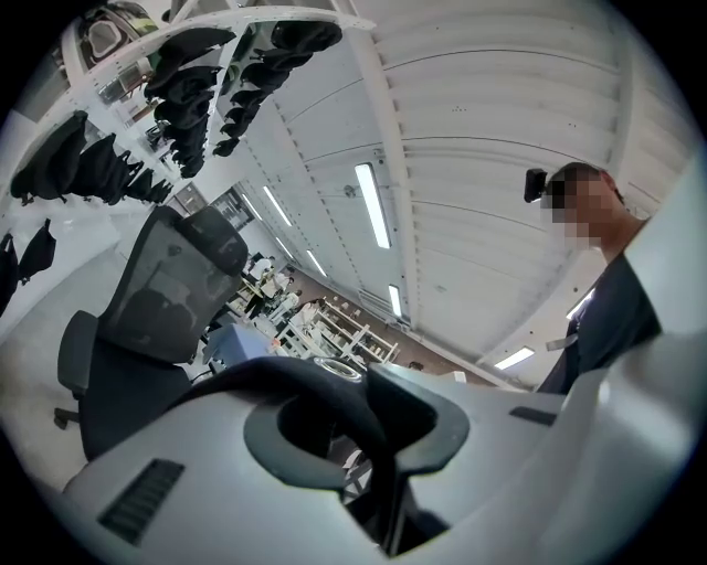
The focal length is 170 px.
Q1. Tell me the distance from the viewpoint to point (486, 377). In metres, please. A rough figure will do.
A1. 3.3 metres or so.

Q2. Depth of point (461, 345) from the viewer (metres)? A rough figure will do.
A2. Somewhere near 4.0 metres.

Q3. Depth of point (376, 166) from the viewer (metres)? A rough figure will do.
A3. Estimated at 1.9 metres.

